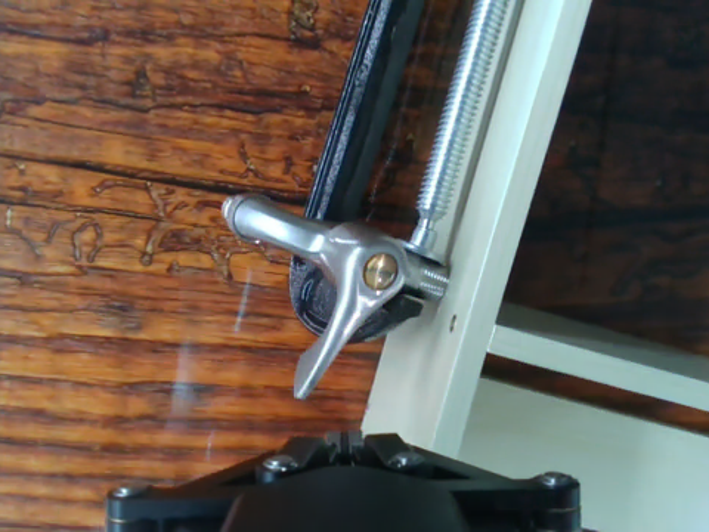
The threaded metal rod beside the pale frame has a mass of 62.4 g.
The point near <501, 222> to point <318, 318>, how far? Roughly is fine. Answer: I'd say 14 cm.
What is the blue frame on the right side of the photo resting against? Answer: The frame is cream or off-white, not blue; it lies against a brown wooden surface.
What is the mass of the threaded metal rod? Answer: 62.4 g
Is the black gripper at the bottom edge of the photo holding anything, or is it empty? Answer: It is empty.
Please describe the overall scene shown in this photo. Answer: A metal clamp with a silver handle, a threaded rod and a black bar lies alongside a pale, cream-coloured frame. Behind them is a brown wooden surface with a pronounced grain and dark cracks. Part of a black gripper is visible along the bottom edge.
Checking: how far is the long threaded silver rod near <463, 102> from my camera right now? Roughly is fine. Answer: 30 cm from the camera.
